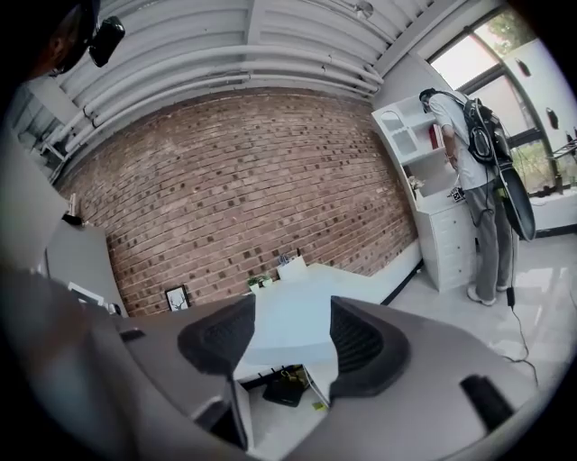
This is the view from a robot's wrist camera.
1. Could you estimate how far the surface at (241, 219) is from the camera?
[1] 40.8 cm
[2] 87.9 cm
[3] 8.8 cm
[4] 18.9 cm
2
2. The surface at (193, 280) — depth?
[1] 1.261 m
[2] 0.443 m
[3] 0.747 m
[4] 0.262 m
3
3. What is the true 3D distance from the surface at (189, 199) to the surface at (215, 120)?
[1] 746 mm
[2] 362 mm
1
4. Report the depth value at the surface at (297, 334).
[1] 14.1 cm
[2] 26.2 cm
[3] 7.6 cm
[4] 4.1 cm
2
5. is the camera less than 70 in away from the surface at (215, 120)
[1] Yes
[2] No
1
